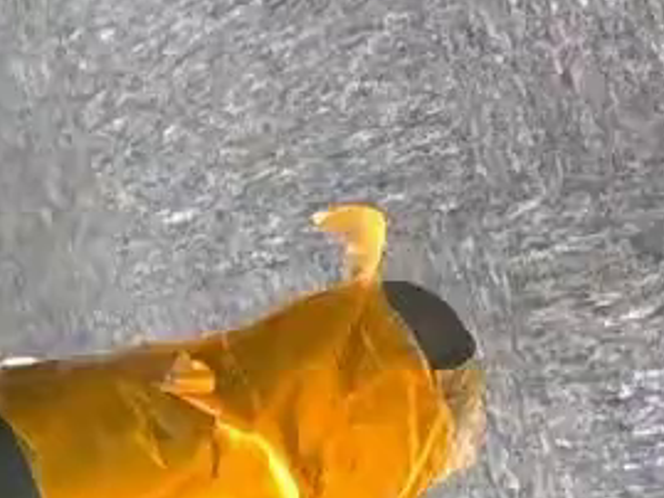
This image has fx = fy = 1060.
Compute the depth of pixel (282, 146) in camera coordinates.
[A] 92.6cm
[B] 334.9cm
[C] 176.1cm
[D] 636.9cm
A
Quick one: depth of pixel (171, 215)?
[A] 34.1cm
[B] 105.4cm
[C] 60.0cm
B
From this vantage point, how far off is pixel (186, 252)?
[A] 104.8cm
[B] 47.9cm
A
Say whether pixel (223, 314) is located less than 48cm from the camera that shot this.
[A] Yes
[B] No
B
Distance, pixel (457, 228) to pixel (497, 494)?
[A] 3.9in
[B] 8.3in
B
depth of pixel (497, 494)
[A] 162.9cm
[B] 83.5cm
B
